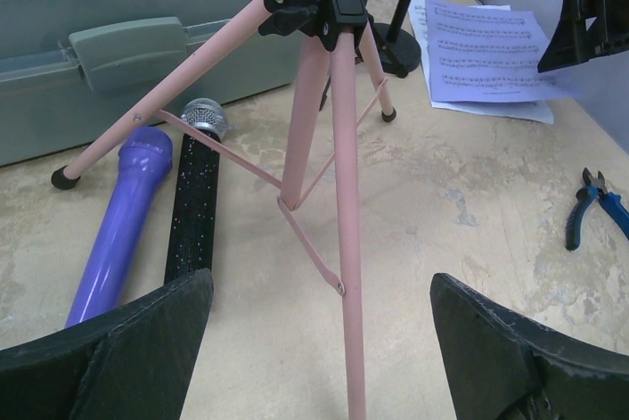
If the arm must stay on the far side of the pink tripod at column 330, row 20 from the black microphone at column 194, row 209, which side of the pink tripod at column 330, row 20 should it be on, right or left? right
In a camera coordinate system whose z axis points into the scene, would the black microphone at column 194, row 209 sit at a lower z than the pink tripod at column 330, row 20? no
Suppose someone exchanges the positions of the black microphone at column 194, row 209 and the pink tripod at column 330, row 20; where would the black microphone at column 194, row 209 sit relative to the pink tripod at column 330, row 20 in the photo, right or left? right
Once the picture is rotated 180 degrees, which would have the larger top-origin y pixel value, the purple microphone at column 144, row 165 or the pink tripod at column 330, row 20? the pink tripod
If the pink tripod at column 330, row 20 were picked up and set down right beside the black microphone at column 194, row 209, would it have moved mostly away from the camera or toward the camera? away from the camera
